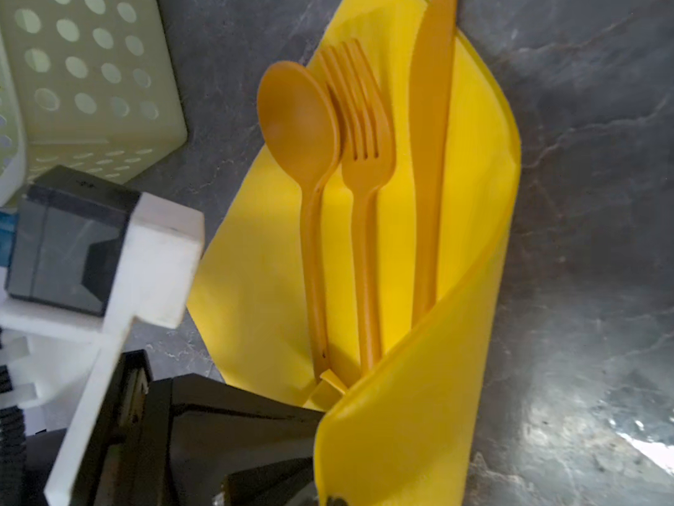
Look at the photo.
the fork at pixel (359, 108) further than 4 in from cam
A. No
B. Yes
B
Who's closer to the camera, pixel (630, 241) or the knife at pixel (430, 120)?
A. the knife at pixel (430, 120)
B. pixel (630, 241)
B
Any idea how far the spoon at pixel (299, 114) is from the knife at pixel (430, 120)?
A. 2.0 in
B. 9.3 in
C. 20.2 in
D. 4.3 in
A
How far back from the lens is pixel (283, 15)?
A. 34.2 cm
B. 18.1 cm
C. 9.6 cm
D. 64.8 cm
B
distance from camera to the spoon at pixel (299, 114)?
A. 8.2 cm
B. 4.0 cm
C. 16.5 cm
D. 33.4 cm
C
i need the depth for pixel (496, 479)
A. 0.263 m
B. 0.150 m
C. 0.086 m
B
